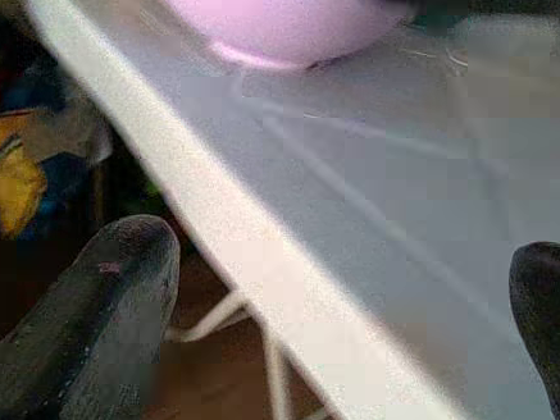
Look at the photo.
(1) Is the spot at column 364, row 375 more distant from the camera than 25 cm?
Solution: no
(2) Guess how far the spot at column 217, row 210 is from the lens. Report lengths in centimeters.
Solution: roughly 19.2 cm
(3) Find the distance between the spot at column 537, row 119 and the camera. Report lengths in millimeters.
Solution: roughly 242 mm
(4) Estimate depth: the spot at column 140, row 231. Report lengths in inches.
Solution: roughly 3.6 in
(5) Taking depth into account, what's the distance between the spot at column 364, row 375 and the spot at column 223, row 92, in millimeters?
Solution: roughly 133 mm
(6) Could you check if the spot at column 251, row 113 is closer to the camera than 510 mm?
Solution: yes
